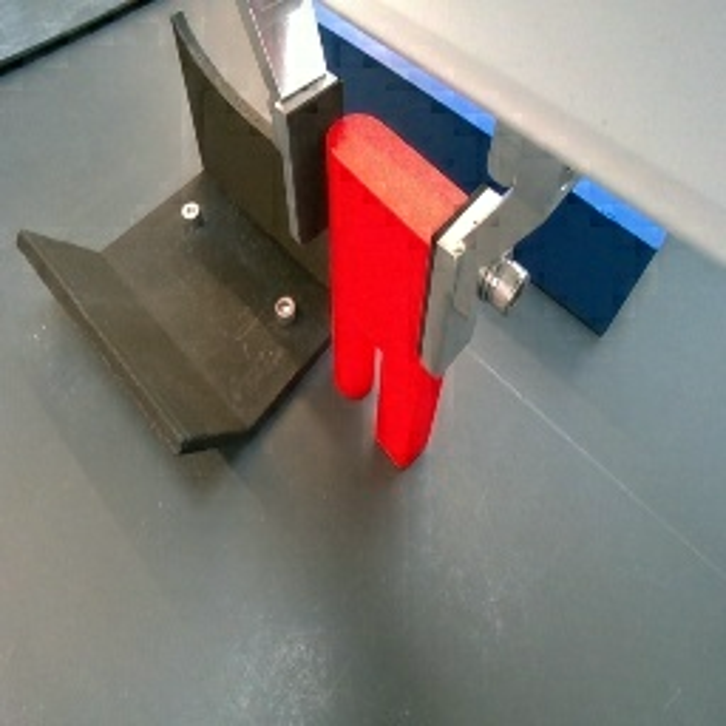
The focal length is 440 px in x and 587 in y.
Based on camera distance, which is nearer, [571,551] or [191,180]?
[571,551]

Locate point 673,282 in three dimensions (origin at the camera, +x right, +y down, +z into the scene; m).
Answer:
(0.185, -0.035, 0.254)

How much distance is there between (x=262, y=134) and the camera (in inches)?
8.08

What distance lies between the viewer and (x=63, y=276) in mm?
192

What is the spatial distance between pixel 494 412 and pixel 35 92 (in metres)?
0.340

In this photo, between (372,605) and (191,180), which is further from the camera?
(191,180)

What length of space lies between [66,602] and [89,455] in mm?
47

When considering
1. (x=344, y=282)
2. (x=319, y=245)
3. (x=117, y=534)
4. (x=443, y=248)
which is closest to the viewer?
(x=443, y=248)

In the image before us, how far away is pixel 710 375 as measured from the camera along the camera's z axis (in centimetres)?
22.7

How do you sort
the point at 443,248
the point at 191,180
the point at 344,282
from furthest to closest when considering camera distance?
the point at 191,180
the point at 344,282
the point at 443,248

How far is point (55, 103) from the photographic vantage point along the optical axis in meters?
0.298

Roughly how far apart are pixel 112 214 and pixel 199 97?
0.079 meters

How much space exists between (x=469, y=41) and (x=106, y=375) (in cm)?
20.0

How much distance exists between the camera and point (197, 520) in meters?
0.185

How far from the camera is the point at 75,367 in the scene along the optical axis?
8.40 inches

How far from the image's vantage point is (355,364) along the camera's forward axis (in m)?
0.193

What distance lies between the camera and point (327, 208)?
0.510 ft

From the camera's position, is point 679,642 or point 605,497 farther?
point 605,497

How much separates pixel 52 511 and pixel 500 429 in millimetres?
199

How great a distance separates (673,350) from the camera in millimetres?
233

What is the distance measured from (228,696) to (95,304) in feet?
0.434

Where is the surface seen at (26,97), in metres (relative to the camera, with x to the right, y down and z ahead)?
(-0.224, -0.136, 0.299)

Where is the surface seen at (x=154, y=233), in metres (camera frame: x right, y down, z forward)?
(-0.110, -0.053, 0.242)
